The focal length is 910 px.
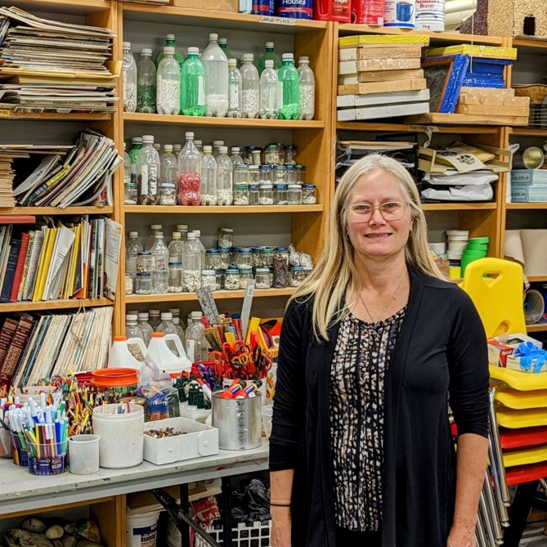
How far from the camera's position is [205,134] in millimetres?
3747

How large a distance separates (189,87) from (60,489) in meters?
1.70

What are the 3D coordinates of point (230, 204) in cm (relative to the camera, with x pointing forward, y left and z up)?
(361, 17, 27)

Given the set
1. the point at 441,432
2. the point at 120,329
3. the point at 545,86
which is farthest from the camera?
the point at 545,86

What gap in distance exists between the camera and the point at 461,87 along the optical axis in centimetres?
391

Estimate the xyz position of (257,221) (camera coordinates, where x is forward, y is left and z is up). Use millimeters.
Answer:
(3927, 71, 226)

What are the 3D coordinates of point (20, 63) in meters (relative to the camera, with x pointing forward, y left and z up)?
(2.96, 0.84, 0.69)

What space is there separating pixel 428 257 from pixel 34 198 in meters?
1.59

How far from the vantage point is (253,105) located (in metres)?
3.62

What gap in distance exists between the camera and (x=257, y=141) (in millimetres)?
3901

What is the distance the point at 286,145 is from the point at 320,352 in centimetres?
202

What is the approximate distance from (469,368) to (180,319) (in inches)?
76.2

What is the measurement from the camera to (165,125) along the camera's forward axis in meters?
3.63

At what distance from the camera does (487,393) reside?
200 centimetres

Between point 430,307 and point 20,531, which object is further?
point 20,531

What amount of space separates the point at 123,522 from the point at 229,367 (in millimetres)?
891

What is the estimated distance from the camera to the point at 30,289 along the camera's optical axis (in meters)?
3.17

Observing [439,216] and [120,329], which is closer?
[120,329]

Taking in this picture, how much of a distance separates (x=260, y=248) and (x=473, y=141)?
1258 mm

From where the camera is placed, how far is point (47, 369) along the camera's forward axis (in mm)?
3202

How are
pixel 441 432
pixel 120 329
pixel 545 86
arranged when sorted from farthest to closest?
pixel 545 86 > pixel 120 329 > pixel 441 432

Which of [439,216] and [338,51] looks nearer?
[338,51]

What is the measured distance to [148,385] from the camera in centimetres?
283
